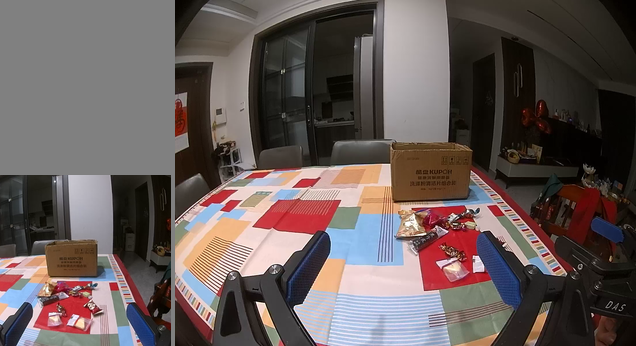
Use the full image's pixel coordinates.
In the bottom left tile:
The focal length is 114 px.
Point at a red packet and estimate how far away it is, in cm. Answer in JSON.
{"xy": [93, 307], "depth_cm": 32.1}
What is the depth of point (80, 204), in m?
1.39
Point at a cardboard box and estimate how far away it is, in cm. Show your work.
Location: (71, 261)
Edge pixels: (45, 259), (97, 258)
Size in pixels = √((97 − 45)² + (259 − 258)²) = 52 px
True size ≈ 23.3 cm
Distance from the camera = focal length × true size ÷ size in pixels = 114 × 23.3 ÷ 52 = 51.1 cm
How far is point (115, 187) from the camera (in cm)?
308.6
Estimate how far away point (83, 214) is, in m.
1.44
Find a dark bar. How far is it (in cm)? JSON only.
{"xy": [52, 298], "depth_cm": 37.1}
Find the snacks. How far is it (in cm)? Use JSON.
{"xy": [61, 310], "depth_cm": 32.2}
